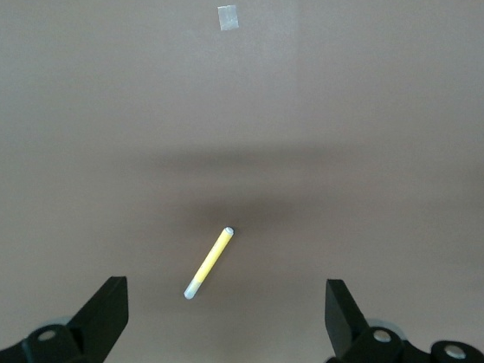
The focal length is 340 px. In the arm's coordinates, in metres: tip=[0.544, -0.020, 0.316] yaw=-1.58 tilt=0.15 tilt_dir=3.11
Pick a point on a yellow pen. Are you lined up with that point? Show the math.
Yellow pen: pixel (209, 263)
Spot straight below the gripper: (241, 149)
Gap right in the image ≈ -0.053 m
Gap up in the image ≈ -0.173 m
Image right, in the arm's axes = (cos(yaw), sin(yaw)) = (cos(-1.58), sin(-1.58)) = (-0.009, -1.000)
Image up, in the arm's axes = (-sin(yaw), cos(yaw)) = (1.000, -0.009)
Move = gap right × image right + gap up × image up = -0.053 × (-0.009, -1.000) + (-0.173) × (1.000, -0.009) = (-0.173, 0.055) m
New position = tip + move = (0.544, -0.020) + (-0.173, 0.055) = (0.371, 0.035) m
Length of the move = √((-0.173)² + 0.055²) = 0.182 m
Lined up (within 0.02 m)? 0.182 ≥ 0.02, so no
